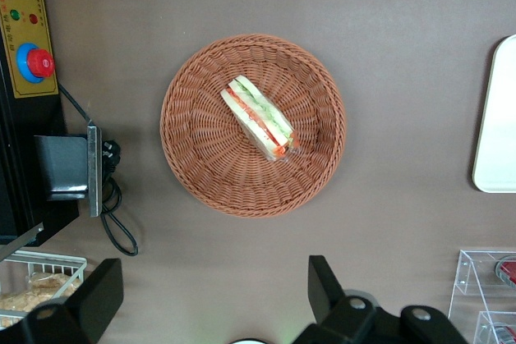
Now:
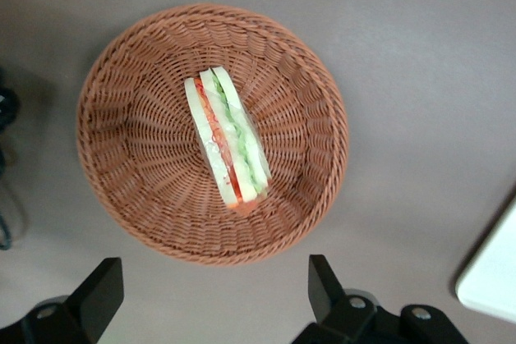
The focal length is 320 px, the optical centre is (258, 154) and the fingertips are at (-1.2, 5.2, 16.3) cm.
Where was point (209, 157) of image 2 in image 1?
[250, 128]
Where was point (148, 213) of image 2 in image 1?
[223, 192]
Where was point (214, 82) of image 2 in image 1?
[239, 86]
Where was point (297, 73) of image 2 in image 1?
[289, 61]
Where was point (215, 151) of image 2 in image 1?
[253, 124]
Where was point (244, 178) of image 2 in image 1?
[276, 132]
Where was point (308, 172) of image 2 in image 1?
[322, 127]
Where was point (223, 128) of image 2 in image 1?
[254, 110]
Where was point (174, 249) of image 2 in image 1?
[248, 210]
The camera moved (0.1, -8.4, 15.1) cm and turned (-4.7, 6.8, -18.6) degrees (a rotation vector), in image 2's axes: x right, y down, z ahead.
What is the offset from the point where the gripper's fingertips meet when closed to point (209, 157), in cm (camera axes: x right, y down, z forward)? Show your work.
In image 1: (250, 128)
Lens distortion: small
Corrected for the turn = (250, 128) rotated by (4.7, -6.8, 18.6) degrees = (225, 94)
Shift in y = 94 - 157 = -63 px
Pixels from centre = 94 - 154 = -60 px
Depth = (focal length × move down - pixels from centre × move ahead) / shift = (320 × (-8.4) - (-60) × 15.1) / (-63) = (-2688 - (-906)) / (-63) = -1782 / (-63) = 28.3 cm
Right of the camera = (x - centre x) × depth / focal length = (209 - 258) × 28.3 / 320 = -4.3 cm
Down from the camera = (y - centre y) × depth / focal length = (157 - 154) × 28.3 / 320 = 0.3 cm
From the fingertips = (right, down, depth) - fingertips = (-4.3, 0.3, 28.3) - (-1.2, 5.2, 16.3) = (-3.1, -4.9, 12.0) cm
Between the fingers? no
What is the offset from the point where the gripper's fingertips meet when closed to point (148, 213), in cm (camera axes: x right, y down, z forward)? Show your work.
In image 1: (223, 192)
Lens distortion: small
Corrected for the turn = (223, 192) rotated by (4.7, -6.8, 18.6) degrees = (178, 147)
Shift in y = 147 - 213 = -66 px
Pixels from centre = 147 - 154 = -7 px
Depth = (focal length × move down - pixels from centre × move ahead) / shift = (320 × (-8.4) - (-7) × 15.1) / (-66) = (-2688 - (-105.7)) / (-66) = -2582.3 / (-66) = 39.1 cm
Right of the camera ≈ -13.6 cm
Down from the camera ≈ 7.2 cm
From the fingertips = (right, down, depth) - fingertips = (-13.6, 7.2, 39.1) - (-1.2, 5.2, 16.3) = (-12.4, 2.0, 22.8) cm
Between the fingers? no
